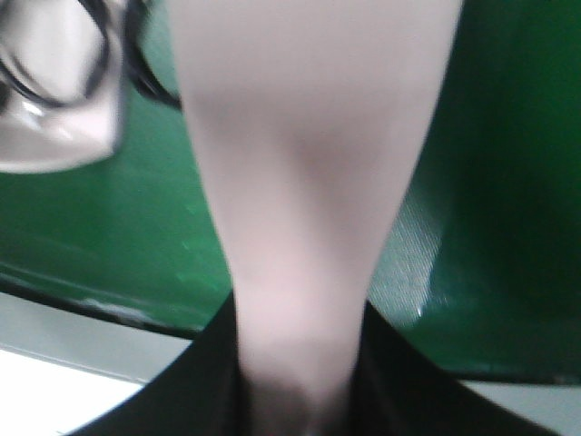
Point (259,338) lies at roughly 84 mm from the camera.
Ranking point (295,134) and point (477,133) by depth, the farther comes out as point (477,133).
The estimated depth of point (464,191) from the camera is 205 mm.
